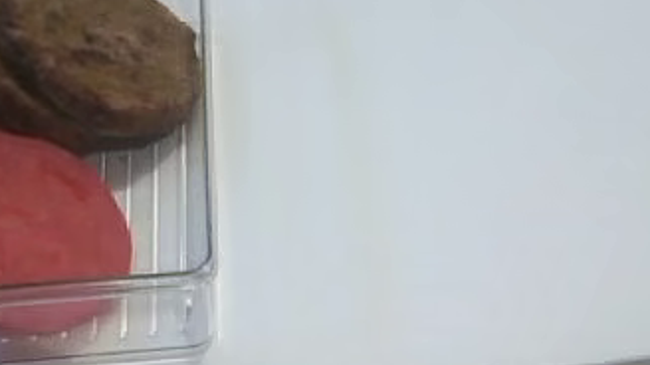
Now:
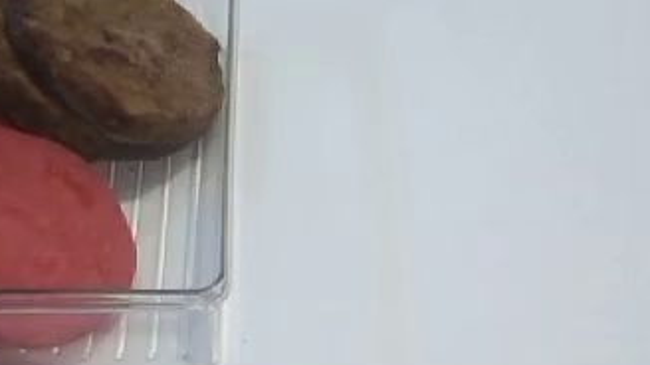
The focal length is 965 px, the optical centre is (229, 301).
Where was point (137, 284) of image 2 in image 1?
[134, 269]
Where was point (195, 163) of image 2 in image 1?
[180, 148]
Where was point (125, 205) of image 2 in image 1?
[118, 195]
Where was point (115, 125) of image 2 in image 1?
[102, 121]
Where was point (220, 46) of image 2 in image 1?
[196, 35]
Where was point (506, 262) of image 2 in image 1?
[474, 221]
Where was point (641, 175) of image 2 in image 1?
[596, 128]
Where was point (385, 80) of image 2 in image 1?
[353, 55]
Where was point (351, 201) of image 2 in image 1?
[327, 174]
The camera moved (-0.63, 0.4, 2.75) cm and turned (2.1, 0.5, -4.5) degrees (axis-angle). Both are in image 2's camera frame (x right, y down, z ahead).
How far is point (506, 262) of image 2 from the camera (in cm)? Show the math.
Match in image 1: (474, 221)
Lens distortion: small
Corrected for the turn = (474, 221) rotated by (-2.1, -0.5, 4.5) degrees = (469, 276)
Shift in x = 469 - 506 = -37 px
Pixels from centre = 469 - 229 = 240 px
Depth = (focal length * move right - pixels from centre * move ahead) / shift = (965 * (-0.63) - 240 * 2.75) / (-37) = (-607.95 - 660) / (-37) = -1267.95 / (-37) = 34.3 cm
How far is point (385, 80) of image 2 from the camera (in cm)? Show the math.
Match in image 1: (353, 55)
Lens distortion: small
Corrected for the turn = (353, 55) rotated by (-2.1, -0.5, 4.5) degrees = (361, 103)
Shift in x = 361 - 385 = -24 px
Pixels from centre = 361 - 229 = 132 px
Depth = (focal length * move right - pixels from centre * move ahead) / shift = (965 * (-0.63) - 132 * 2.75) / (-24) = (-607.95 - 363) / (-24) = -970.95 / (-24) = 40.5 cm
